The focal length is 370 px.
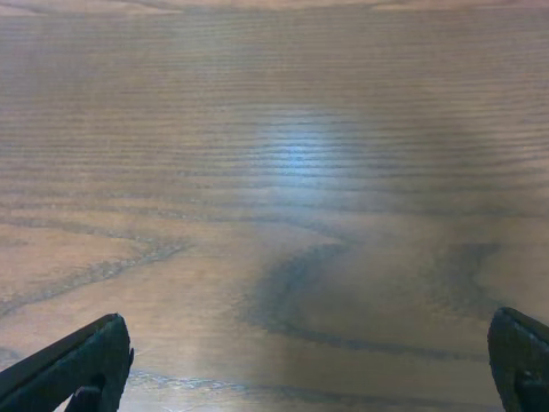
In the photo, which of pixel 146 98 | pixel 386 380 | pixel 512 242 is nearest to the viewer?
pixel 386 380

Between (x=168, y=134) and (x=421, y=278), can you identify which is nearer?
(x=421, y=278)

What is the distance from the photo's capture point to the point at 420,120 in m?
0.217

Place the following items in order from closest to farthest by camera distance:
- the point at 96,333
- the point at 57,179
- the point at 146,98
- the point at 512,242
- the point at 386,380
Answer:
1. the point at 96,333
2. the point at 386,380
3. the point at 512,242
4. the point at 57,179
5. the point at 146,98

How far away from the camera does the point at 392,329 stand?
169mm

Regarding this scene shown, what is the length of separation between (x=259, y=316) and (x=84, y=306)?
8.6 cm

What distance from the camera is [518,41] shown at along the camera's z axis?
238 mm

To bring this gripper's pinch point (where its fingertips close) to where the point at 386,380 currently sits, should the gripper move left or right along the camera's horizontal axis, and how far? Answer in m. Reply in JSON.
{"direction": "right", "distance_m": 0.043}

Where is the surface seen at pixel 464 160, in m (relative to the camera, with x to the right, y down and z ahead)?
(0.108, -0.026, 0.203)

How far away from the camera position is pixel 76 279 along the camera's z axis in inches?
7.58

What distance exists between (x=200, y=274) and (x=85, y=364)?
10.7cm

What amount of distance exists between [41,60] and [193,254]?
0.185 metres

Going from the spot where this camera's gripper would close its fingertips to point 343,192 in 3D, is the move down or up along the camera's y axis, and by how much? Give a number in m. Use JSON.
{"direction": "up", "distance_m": 0.042}

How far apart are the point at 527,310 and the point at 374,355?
0.251 feet

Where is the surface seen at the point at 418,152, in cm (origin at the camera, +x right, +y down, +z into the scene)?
(8.3, -3.1, 20.8)

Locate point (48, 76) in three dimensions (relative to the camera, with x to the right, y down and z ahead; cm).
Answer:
(-15.0, -8.7, 25.6)

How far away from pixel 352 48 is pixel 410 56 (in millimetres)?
38

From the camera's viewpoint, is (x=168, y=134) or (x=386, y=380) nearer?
(x=386, y=380)

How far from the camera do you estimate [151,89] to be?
0.800 feet

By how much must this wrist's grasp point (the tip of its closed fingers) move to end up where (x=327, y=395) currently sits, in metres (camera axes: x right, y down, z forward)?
(0.017, 0.048, 0.065)

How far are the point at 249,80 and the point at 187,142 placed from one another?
5.9 centimetres

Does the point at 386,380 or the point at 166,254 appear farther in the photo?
the point at 166,254

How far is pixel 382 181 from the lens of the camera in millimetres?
202

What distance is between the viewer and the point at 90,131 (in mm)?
233

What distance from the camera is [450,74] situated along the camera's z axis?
230 millimetres

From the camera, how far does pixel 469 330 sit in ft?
0.541

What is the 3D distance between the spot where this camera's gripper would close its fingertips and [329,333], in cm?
8.2
